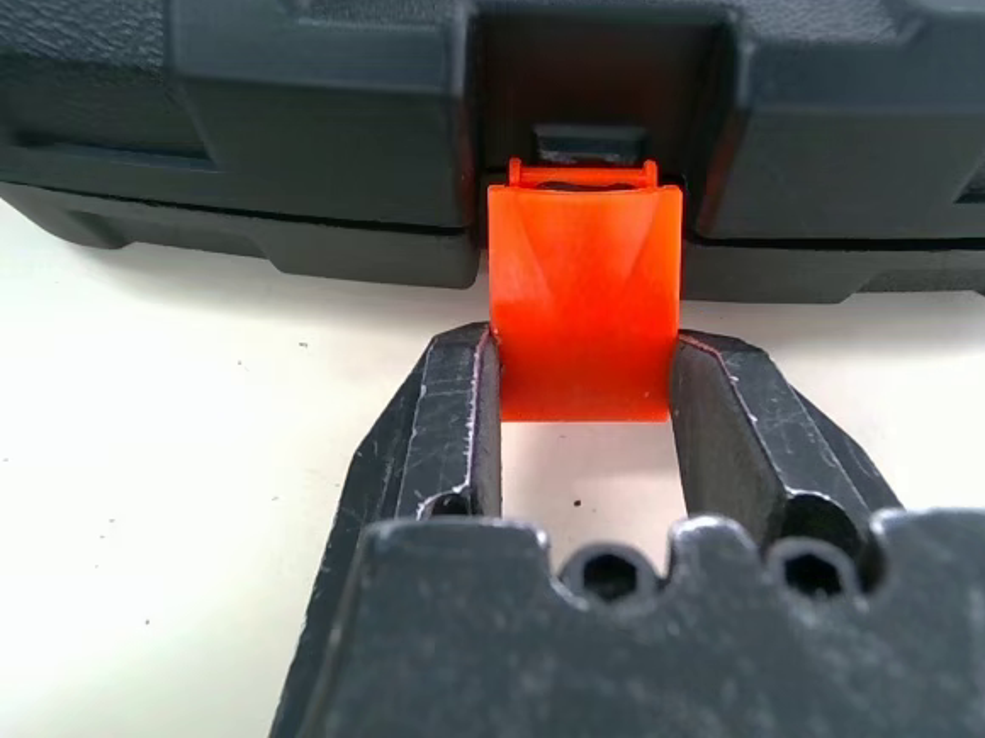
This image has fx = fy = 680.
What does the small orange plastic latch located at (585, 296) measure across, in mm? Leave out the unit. 28
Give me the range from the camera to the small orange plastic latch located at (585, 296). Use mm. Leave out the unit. 96
